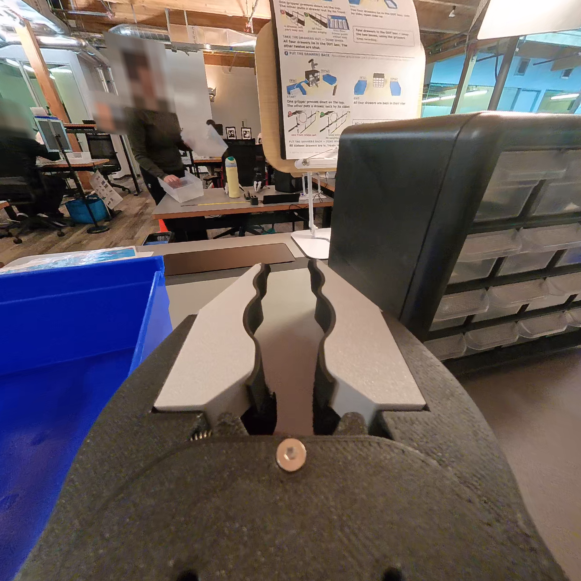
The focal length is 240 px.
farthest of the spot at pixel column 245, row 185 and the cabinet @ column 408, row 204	spot at pixel column 245, row 185
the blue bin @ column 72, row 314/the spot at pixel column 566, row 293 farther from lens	blue bin @ column 72, row 314
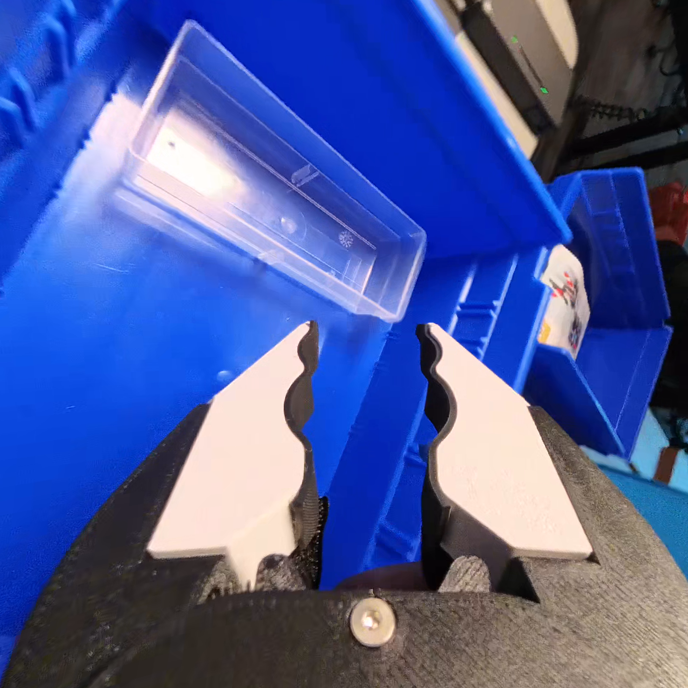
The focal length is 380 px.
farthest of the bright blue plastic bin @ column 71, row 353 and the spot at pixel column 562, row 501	bright blue plastic bin @ column 71, row 353
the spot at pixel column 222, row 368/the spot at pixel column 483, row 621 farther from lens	spot at pixel column 222, row 368
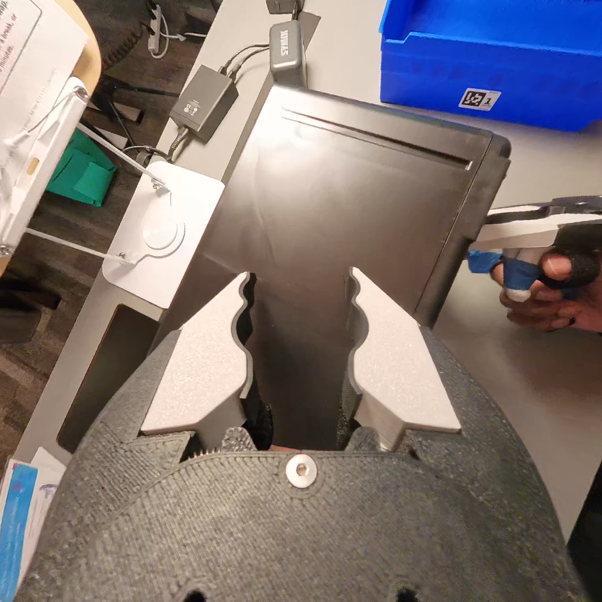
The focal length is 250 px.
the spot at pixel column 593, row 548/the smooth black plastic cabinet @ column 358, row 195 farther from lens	spot at pixel column 593, row 548
